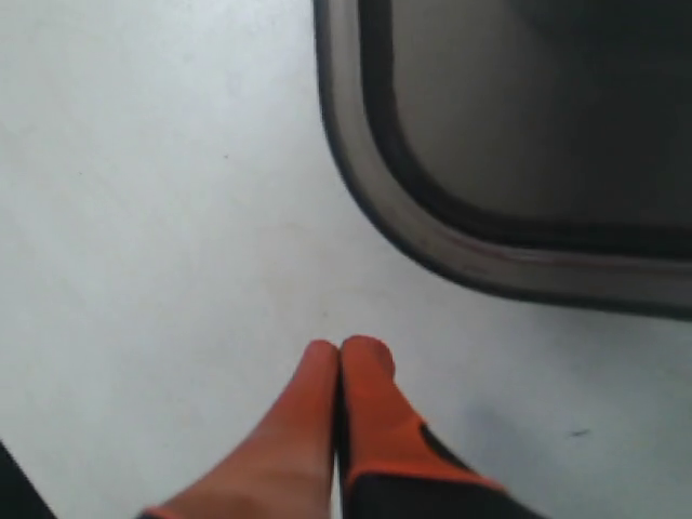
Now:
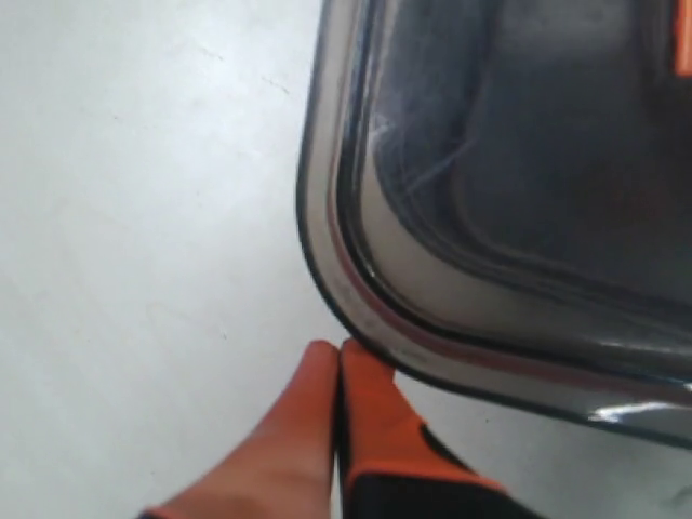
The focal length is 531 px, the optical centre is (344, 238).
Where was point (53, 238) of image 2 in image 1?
[34, 68]
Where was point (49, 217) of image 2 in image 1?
[27, 45]
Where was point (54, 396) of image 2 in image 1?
[56, 238]
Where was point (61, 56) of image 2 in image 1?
out of view
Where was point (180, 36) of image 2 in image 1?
out of view
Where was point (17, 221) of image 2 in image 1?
out of view
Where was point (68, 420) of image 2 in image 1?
[72, 261]
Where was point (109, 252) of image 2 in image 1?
[94, 77]
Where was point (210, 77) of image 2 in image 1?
out of view
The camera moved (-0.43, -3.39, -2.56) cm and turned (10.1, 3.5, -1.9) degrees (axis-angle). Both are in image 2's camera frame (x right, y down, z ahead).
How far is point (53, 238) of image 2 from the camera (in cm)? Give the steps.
Match in image 1: (34, 68)
Lens distortion: small
With the camera's turn undone = (34, 68) rotated by (-10.1, -3.5, 1.9) degrees = (7, 152)
Shift in y = 152 - 238 = -86 px
Pixels from centre = 152 - 238 = -86 px
Depth = (focal length * move down - pixels from centre * move ahead) / shift = (531 * (-3.39) - (-86) * (-2.56)) / (-86) = (-1800.09 - 220.16) / (-86) = -2020.25 / (-86) = 23.5 cm
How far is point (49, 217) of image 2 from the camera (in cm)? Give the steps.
Match in image 1: (27, 45)
Lens distortion: small
With the camera's turn undone = (27, 45) rotated by (-10.1, -3.5, 1.9) degrees = (3, 130)
Shift in y = 130 - 217 = -87 px
Pixels from centre = 130 - 238 = -108 px
Depth = (focal length * move down - pixels from centre * move ahead) / shift = (531 * (-3.39) - (-108) * (-2.56)) / (-87) = (-1800.09 - 276.48) / (-87) = -2076.57 / (-87) = 23.9 cm
